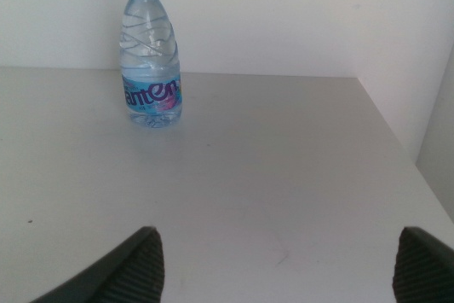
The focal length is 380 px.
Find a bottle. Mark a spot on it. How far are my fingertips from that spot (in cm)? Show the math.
Where the fingertips would meet: pixel (279, 255), depth: about 11.9 cm
Bottle: pixel (148, 48), depth: about 42.7 cm
Ahead = object depth - fingertip depth = 42.7 - 11.9 = 30.8 cm
Right of the fingertips: about -12.6 cm
Down from the fingertips: about -14.6 cm
Distance = sqrt(ahead^2 + right^2 + down^2) = sqrt(30.8^2 + (-12.6)^2 + (-14.6)^2) = 36.3 cm
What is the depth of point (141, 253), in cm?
10.1
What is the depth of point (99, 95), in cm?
55.9
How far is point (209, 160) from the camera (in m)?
0.423
